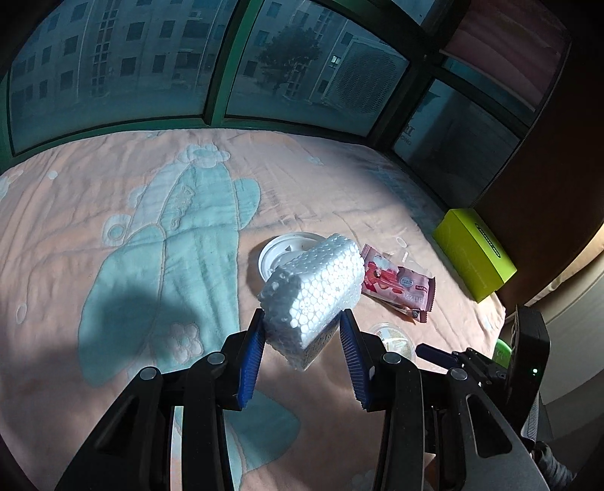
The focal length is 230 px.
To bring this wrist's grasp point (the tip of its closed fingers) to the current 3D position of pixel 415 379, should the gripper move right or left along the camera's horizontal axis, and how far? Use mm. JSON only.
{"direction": "right", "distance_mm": 37}

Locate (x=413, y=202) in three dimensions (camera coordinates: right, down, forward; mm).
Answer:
(316, -153, 586)

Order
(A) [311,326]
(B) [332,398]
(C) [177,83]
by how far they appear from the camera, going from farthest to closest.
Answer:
(C) [177,83], (B) [332,398], (A) [311,326]

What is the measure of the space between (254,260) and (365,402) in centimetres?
22.9

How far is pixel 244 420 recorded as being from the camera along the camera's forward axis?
0.527ft

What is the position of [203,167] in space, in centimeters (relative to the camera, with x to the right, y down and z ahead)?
(-17.0, -15.5, 35.6)

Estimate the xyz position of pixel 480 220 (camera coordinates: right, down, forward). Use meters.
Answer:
(0.455, -0.092, 0.456)

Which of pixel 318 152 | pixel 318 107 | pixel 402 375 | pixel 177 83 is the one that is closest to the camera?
pixel 402 375

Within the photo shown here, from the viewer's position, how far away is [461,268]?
433mm

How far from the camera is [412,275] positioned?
31.8 cm

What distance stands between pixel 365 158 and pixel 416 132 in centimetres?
48.5

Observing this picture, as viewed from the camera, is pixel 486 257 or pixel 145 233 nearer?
pixel 145 233

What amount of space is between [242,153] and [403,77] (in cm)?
66.5

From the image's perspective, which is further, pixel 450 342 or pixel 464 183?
pixel 464 183

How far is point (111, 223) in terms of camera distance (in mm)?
223

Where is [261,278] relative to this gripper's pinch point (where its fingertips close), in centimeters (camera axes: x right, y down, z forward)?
(-4.5, -1.1, 13.2)

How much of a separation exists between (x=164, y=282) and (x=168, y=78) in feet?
1.509

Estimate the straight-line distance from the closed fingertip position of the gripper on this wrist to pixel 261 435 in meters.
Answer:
0.127

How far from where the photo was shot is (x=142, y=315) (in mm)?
183

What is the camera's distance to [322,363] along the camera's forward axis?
222 mm

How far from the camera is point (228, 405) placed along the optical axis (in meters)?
0.061

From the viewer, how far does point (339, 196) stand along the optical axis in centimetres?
44.2

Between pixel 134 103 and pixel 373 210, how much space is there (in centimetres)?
59.3

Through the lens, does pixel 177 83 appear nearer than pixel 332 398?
No

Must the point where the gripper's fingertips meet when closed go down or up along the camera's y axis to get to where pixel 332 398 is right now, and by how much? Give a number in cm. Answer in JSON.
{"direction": "down", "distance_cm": 10.5}

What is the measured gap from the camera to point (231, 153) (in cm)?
41.0

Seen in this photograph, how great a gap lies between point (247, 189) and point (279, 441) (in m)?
0.343
